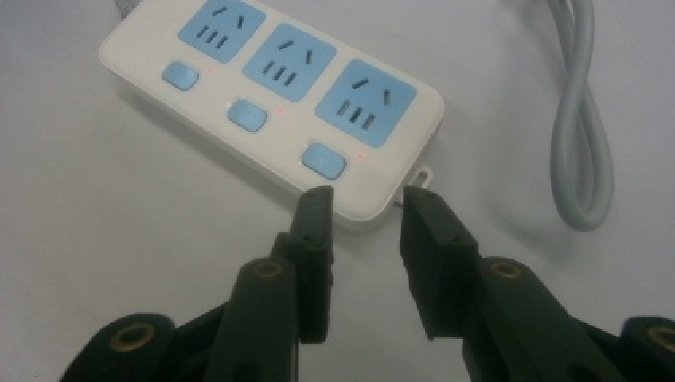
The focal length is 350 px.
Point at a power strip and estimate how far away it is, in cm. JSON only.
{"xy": [271, 102], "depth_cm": 15.7}
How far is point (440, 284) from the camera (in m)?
0.073
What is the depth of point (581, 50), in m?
0.143
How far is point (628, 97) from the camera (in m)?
0.176
